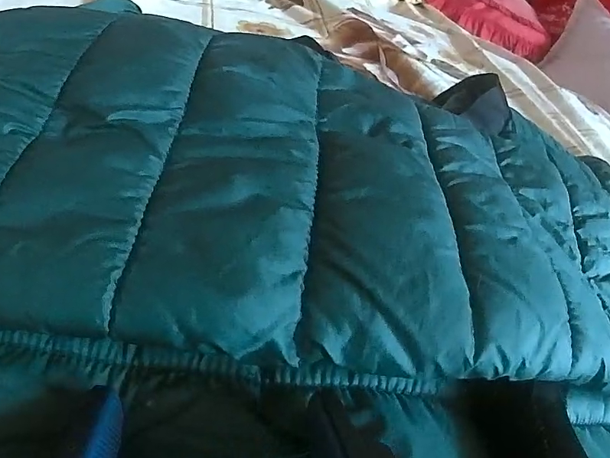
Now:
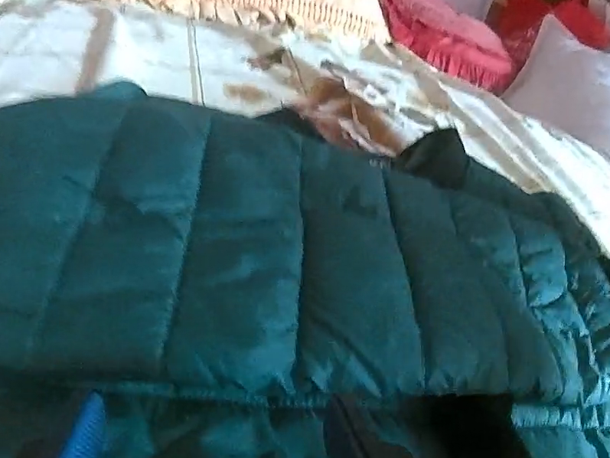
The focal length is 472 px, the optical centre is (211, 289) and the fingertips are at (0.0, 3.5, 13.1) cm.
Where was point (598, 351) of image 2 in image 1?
out of view
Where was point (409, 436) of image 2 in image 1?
[444, 431]
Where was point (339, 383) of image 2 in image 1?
[359, 353]
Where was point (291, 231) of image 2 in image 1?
[303, 154]
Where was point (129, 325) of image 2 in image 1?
[74, 259]
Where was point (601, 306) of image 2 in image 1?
out of view
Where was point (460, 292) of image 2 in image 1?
[515, 249]
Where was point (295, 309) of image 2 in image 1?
[303, 249]
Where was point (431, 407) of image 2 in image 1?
[473, 393]
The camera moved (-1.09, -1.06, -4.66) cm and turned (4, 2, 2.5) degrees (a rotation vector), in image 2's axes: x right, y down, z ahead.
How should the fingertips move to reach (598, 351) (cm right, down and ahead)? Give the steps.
In image 1: out of view, so can't triangulate
Depth ≈ 20.7 cm
Right of the camera ≈ 22.8 cm
Down from the camera ≈ 3.7 cm
Offset = (right, down, depth) − fingertips = (22.8, 3.7, 20.7) − (0.0, 3.5, 13.1) = (22.8, 0.2, 7.6) cm
Between the fingers? no
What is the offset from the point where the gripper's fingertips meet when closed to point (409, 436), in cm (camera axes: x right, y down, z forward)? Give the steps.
In image 1: (444, 431)
Lens distortion: too large to triangulate
Depth ≈ 16.8 cm
Right of the camera ≈ 7.8 cm
Down from the camera ≈ 5.8 cm
Offset = (right, down, depth) − fingertips = (7.8, 5.8, 16.8) − (0.0, 3.5, 13.1) = (7.8, 2.3, 3.7) cm
Between the fingers? no
